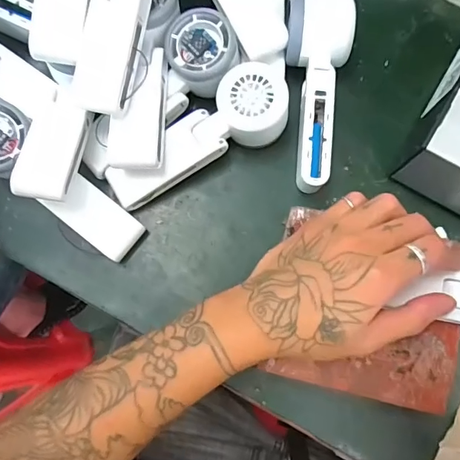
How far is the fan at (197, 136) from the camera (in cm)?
38.5
